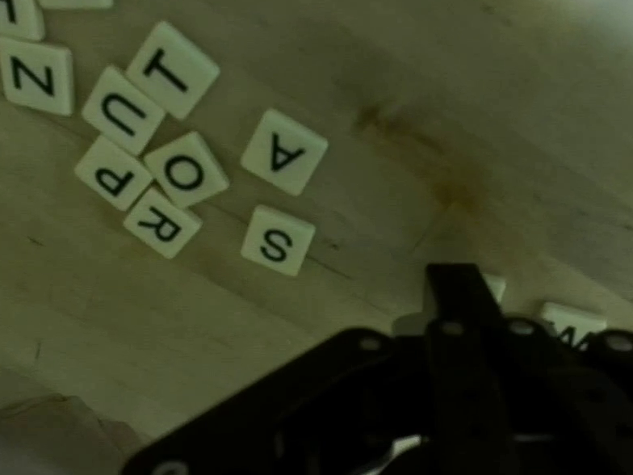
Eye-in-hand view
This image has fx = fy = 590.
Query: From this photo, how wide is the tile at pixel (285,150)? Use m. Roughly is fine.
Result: 0.02
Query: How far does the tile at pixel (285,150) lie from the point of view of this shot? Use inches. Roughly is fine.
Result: 6
